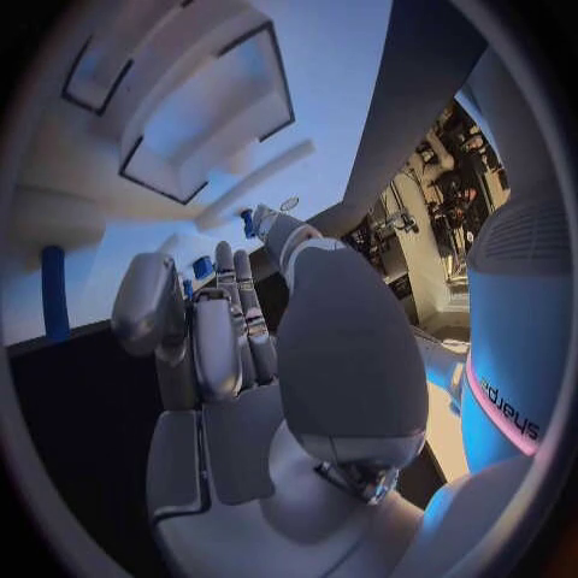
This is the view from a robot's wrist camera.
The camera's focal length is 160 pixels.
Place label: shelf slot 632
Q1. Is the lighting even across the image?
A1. No, the left side has a cool bluish light while the background at right looks warm and yellowish.

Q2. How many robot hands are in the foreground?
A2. There is one robot hand in the foreground.

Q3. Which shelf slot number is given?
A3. 632

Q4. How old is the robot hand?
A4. Can't tell from the photo.

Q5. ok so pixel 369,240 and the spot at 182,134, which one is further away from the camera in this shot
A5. Pixel 369,240.

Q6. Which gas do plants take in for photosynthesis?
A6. Carbon dioxide.

